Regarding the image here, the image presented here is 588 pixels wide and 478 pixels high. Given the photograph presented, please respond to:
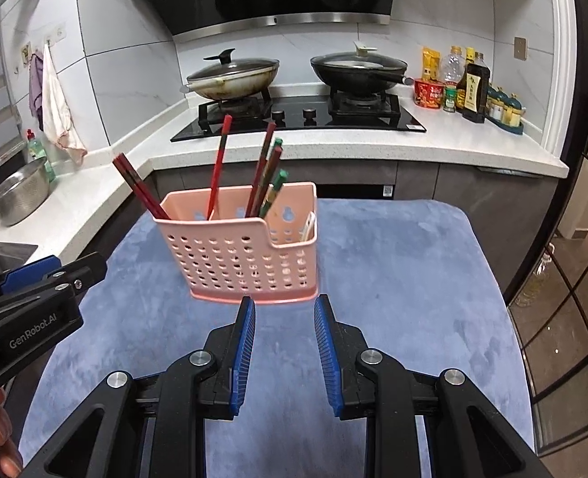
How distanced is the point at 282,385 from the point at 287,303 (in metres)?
0.116

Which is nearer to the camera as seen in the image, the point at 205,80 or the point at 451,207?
the point at 451,207

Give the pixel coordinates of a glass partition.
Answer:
[573, 339]

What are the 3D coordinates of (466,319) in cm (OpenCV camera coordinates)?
(23.6, 10.9, 31.5)

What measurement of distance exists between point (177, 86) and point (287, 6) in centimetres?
59.0

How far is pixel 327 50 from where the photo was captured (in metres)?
0.943

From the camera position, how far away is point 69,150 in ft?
2.071

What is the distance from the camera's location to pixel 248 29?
2.944 feet

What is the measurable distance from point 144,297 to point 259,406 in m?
0.250

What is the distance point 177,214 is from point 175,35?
1026mm

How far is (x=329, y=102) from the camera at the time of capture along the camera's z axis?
89.5 cm

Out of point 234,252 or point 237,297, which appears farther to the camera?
point 237,297

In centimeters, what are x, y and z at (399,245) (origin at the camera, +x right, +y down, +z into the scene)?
(17.1, 1.1, 43.1)

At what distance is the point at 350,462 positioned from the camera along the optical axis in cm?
20.7

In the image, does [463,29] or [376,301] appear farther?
[463,29]

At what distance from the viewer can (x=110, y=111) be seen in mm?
643

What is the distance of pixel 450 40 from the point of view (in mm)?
816

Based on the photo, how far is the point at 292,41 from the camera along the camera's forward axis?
924 millimetres
